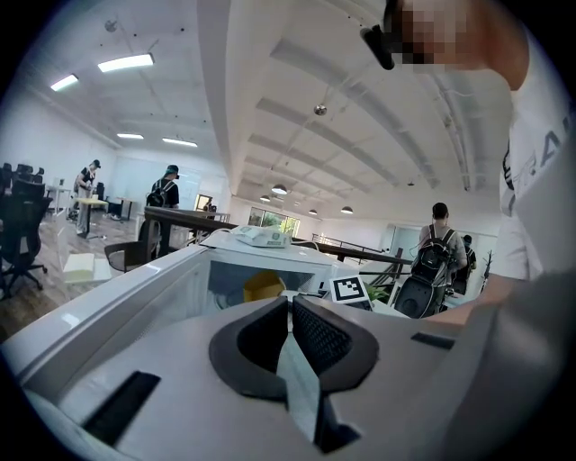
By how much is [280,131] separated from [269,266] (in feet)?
14.266

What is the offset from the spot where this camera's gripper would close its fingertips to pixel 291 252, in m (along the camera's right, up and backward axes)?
(-0.004, -0.016, -0.319)

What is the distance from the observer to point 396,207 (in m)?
4.641

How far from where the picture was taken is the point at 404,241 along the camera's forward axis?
16.501ft

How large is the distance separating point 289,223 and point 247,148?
3821 millimetres

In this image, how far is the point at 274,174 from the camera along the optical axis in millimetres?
6092

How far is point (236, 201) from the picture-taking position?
6408mm

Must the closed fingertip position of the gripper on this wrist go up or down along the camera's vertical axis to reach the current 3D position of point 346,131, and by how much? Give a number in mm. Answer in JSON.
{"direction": "up", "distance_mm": 2592}

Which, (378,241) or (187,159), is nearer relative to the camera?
(187,159)

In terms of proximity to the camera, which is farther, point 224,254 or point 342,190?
point 342,190

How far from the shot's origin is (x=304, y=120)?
9.282 feet

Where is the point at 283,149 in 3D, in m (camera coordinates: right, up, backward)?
(-0.236, 2.817, -4.256)

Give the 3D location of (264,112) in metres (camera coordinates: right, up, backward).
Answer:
(-0.649, 2.997, -2.753)

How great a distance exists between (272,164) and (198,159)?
3.006 m

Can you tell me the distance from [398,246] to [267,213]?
20.753 feet

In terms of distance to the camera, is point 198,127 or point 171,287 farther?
point 198,127

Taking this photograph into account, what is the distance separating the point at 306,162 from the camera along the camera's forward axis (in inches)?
182.65

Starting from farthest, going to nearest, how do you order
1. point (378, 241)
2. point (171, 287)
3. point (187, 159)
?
point (378, 241) > point (187, 159) > point (171, 287)

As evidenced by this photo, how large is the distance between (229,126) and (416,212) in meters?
6.057

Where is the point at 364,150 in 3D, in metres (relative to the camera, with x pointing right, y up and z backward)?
(2.214, 2.369, -3.381)

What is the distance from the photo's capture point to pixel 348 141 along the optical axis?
3.240m

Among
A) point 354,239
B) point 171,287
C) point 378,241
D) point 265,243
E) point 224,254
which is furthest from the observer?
point 354,239

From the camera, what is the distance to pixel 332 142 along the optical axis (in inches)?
127.97

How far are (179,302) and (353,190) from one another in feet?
23.965

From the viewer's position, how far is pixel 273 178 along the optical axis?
252.41 inches

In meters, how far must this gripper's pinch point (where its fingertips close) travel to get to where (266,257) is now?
0.223

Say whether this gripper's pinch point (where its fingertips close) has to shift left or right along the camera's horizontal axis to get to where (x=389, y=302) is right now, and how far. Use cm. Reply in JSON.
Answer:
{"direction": "right", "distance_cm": 135.2}
